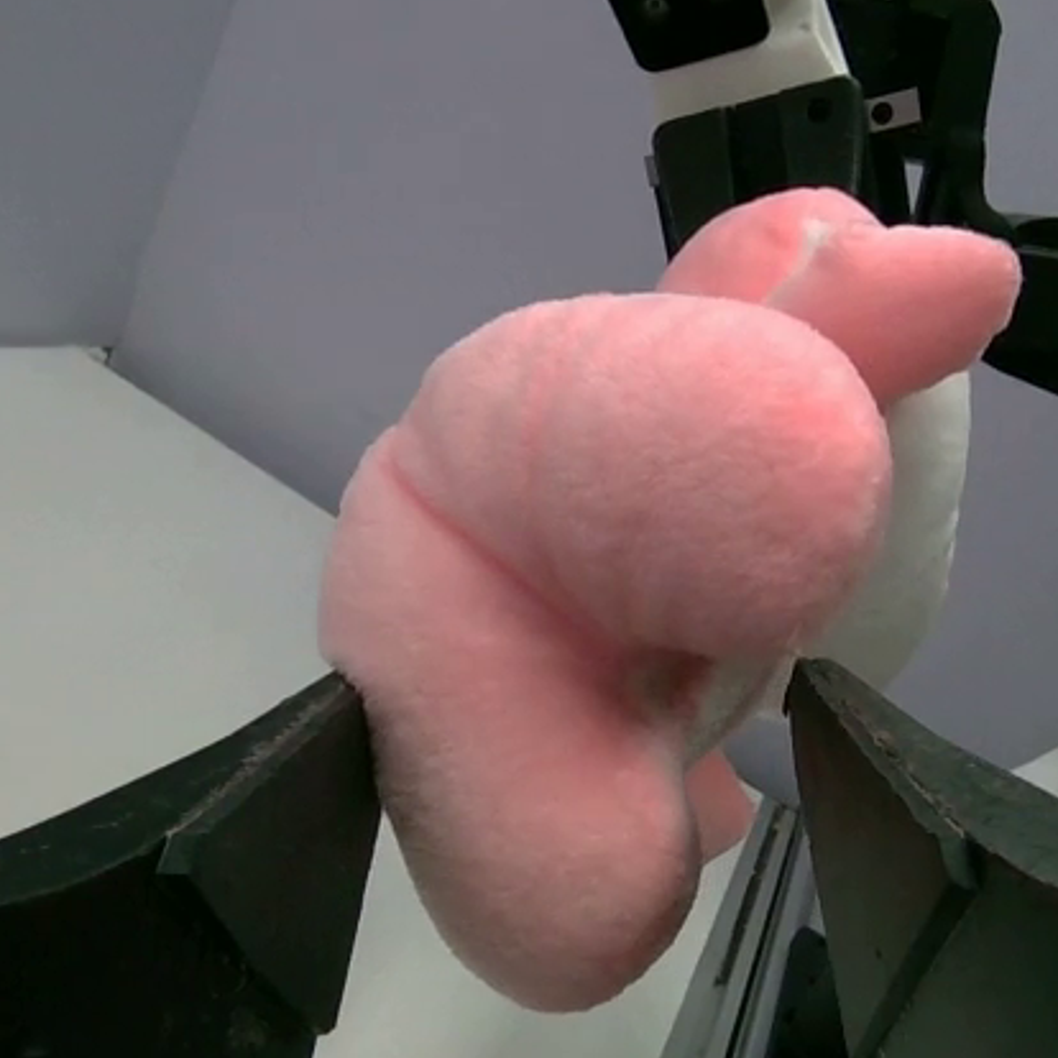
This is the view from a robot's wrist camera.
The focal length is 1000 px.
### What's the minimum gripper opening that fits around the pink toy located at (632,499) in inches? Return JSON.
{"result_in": 2.4}

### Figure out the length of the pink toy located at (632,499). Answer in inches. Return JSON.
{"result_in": 4.7}

